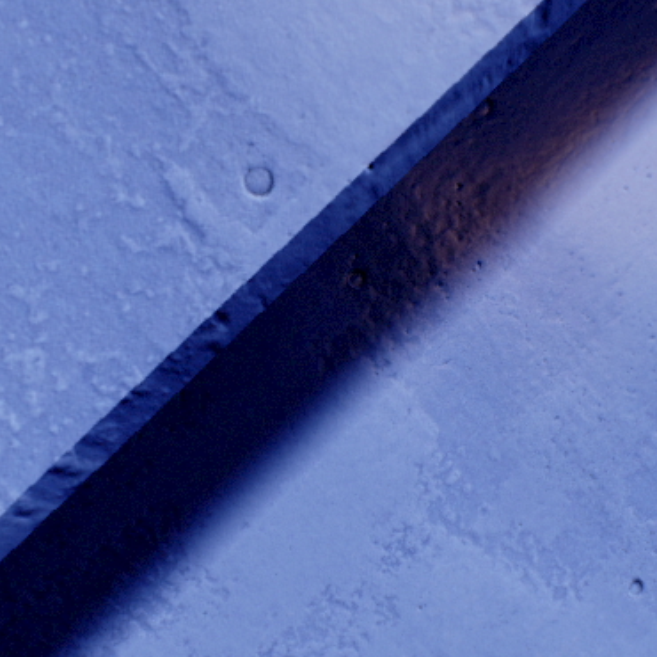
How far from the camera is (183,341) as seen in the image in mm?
720

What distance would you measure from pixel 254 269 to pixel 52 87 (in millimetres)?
336

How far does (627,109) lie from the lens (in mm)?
1405

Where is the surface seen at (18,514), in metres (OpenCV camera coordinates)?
(-0.40, 0.24, 0.71)

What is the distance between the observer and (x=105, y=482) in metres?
1.20

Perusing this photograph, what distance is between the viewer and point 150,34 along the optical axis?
2.20ft

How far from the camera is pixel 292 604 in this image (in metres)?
1.32

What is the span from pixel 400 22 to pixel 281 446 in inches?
34.7

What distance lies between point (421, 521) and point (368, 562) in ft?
0.51

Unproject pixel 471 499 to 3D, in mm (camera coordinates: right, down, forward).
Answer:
(322, 395, 1407)

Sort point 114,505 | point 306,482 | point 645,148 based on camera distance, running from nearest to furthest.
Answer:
1. point 114,505
2. point 306,482
3. point 645,148

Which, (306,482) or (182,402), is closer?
(182,402)

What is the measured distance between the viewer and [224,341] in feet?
2.54

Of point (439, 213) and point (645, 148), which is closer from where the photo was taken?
point (439, 213)

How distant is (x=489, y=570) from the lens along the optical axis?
1.44 m

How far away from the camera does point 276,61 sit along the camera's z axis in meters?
0.71

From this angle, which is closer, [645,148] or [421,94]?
[421,94]

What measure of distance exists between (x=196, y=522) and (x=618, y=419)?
3.38ft

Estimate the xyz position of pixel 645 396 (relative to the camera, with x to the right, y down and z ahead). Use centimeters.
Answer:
(75, 16, 149)

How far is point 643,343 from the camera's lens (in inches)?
58.1

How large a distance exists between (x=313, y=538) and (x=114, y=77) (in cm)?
105

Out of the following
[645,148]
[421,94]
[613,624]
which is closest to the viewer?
[421,94]

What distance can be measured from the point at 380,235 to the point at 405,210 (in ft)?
0.26
